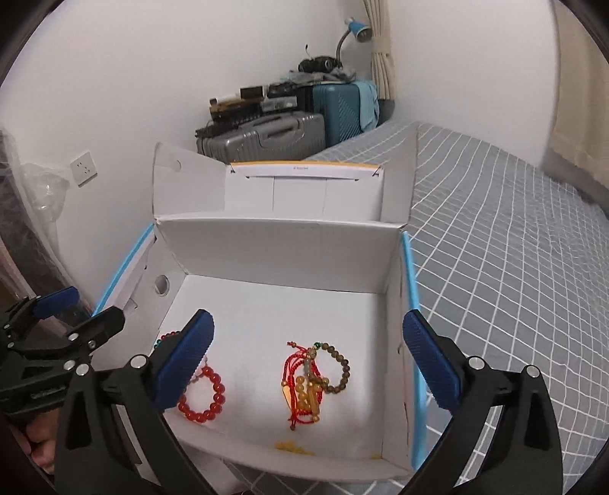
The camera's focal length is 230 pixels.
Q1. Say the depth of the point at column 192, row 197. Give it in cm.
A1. 37.2 centimeters from the camera.

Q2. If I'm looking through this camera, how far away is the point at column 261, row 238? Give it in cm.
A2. Around 27.9 centimeters.

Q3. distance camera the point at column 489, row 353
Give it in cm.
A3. Somewhere near 22.8 centimeters.

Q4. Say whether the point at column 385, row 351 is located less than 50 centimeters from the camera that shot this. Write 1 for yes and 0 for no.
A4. 1

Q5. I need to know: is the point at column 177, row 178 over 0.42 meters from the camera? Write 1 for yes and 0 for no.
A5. 0

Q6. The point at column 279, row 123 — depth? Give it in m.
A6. The depth is 0.715 meters.

